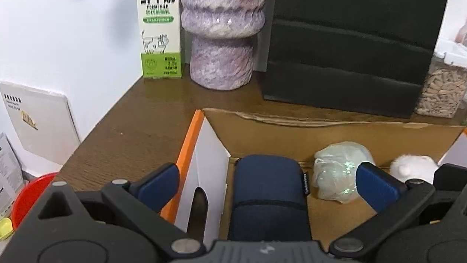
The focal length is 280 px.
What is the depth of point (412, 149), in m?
0.307
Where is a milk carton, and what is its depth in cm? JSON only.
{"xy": [159, 11], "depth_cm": 40.9}
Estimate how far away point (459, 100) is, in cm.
42.1
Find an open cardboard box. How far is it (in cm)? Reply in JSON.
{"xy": [319, 134], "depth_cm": 29.3}
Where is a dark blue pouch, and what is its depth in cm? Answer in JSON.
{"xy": [269, 197], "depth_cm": 23.8}
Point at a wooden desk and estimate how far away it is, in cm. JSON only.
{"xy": [129, 130], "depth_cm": 34.4}
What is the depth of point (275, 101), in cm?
44.5
